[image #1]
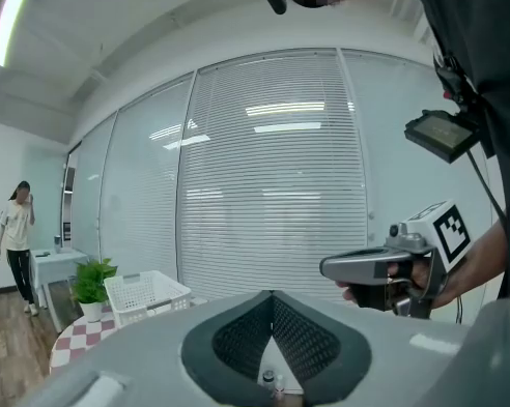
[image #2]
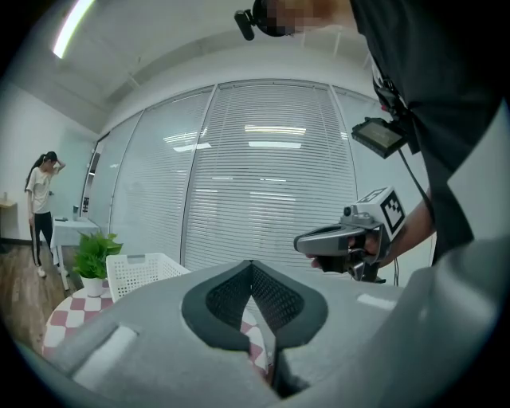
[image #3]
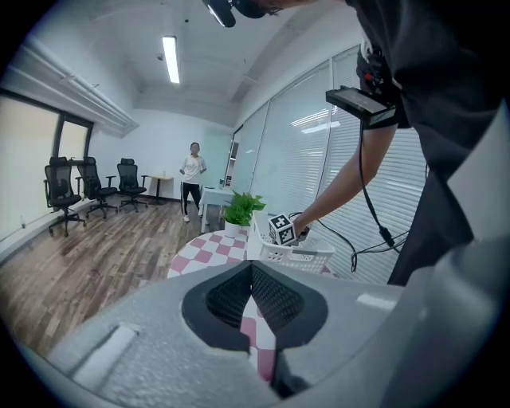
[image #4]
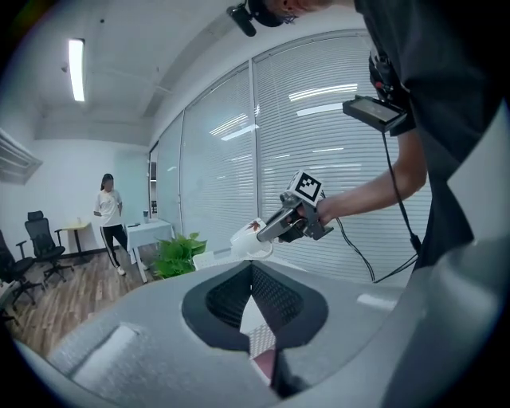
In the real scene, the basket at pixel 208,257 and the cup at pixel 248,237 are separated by 281 mm, point to point.
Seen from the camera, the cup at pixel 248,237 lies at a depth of 273 mm.
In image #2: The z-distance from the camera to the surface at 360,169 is 664 mm.
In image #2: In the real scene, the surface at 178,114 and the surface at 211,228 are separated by 1173 mm, point to point.
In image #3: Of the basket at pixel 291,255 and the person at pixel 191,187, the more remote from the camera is the person.
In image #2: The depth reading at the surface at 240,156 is 769 mm.
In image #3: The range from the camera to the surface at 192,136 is 3019 mm.
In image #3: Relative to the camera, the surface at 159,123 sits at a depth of 2526 mm.
